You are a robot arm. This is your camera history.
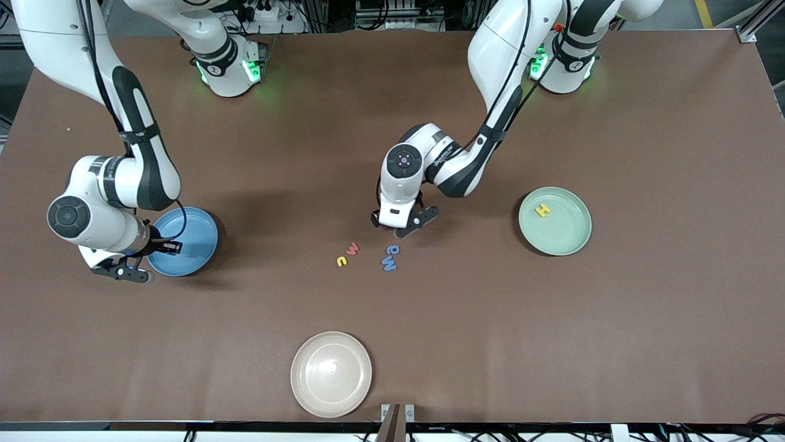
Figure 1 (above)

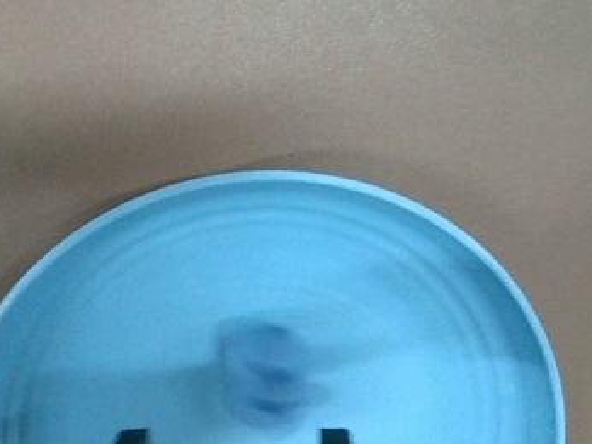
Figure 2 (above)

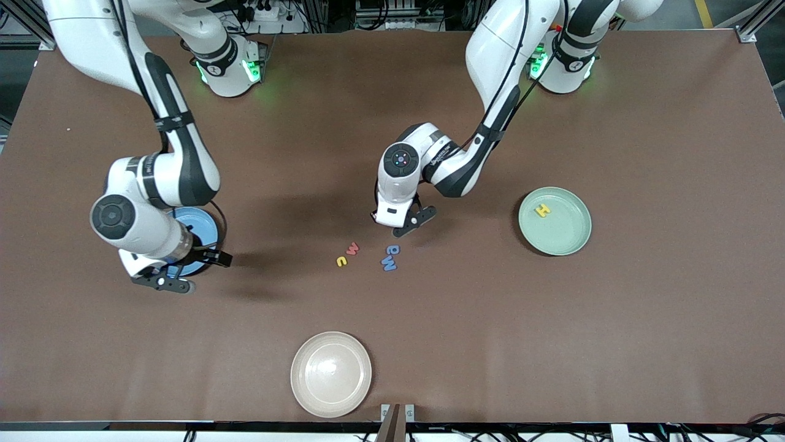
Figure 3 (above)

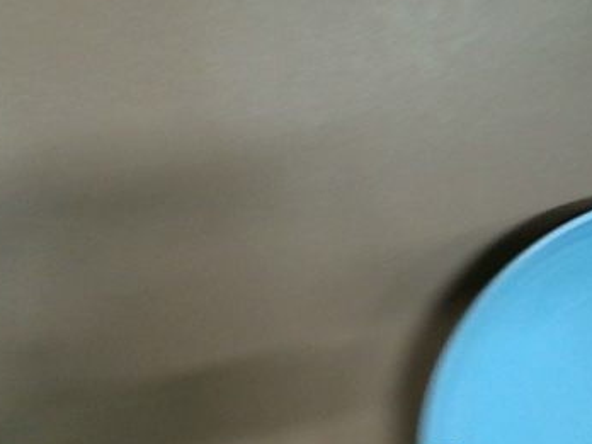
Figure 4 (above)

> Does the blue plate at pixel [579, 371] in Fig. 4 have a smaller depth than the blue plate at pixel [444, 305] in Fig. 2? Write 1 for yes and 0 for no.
0
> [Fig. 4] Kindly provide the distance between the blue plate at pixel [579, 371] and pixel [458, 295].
Approx. 2.3 inches.
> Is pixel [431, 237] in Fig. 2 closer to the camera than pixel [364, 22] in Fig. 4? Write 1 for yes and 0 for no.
1
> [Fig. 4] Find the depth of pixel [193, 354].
Approx. 10.4 inches.
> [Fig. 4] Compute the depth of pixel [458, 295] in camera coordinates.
Approx. 10.5 inches.
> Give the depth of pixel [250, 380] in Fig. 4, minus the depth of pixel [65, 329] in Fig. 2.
2.5 inches.
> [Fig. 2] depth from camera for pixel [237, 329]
Approx. 8.5 inches.
